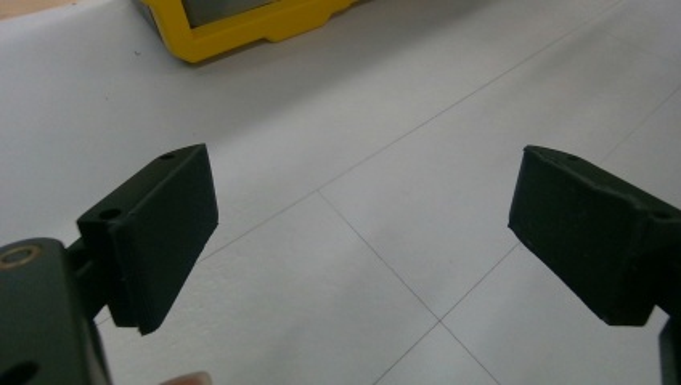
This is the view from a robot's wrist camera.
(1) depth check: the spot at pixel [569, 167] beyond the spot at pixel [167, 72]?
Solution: No
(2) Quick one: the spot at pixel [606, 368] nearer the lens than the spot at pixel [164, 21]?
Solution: Yes
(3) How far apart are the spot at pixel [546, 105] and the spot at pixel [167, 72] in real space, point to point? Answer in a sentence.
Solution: It comes to 275 mm.
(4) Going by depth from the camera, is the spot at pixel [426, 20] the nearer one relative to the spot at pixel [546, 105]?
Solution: No
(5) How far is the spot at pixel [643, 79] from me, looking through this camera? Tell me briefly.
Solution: Roughly 270 mm from the viewpoint.
